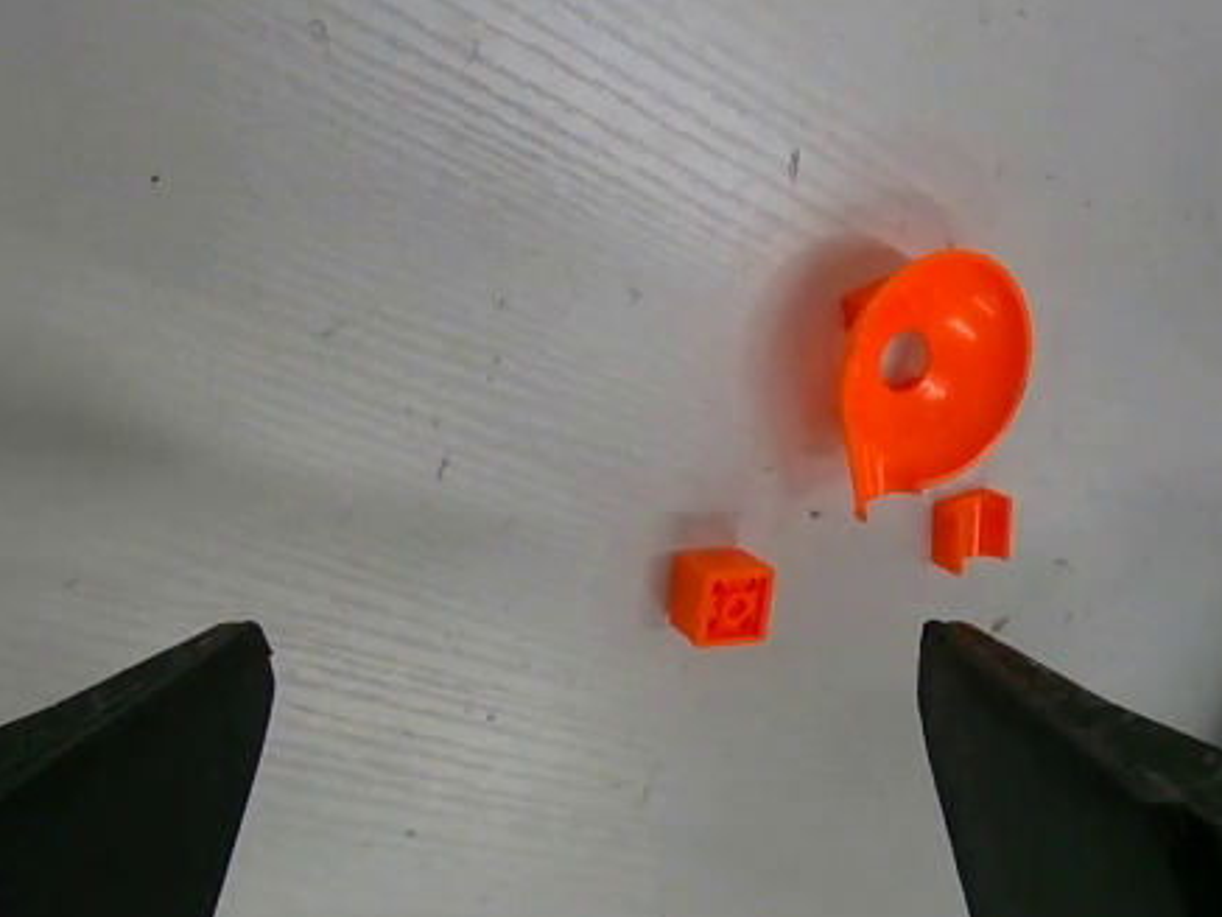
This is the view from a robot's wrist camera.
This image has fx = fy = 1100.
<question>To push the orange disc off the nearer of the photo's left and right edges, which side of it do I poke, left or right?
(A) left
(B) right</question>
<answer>A</answer>
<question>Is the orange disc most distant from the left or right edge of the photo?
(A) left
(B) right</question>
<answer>A</answer>
